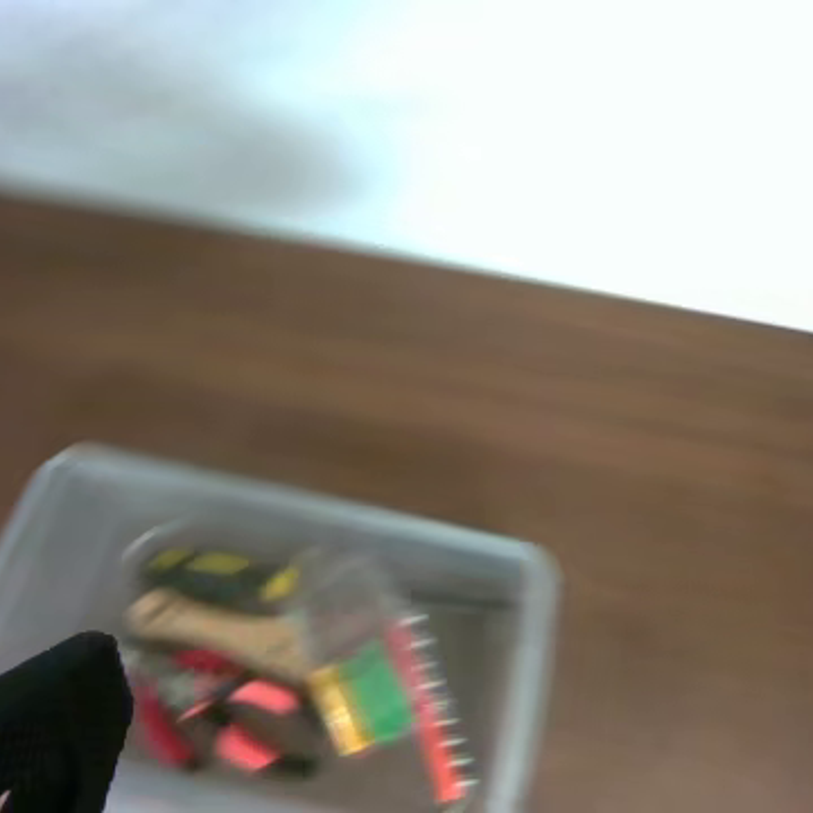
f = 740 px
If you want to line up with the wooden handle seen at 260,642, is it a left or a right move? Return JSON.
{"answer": "left"}
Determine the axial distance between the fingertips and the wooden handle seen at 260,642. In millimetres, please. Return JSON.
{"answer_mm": 302}
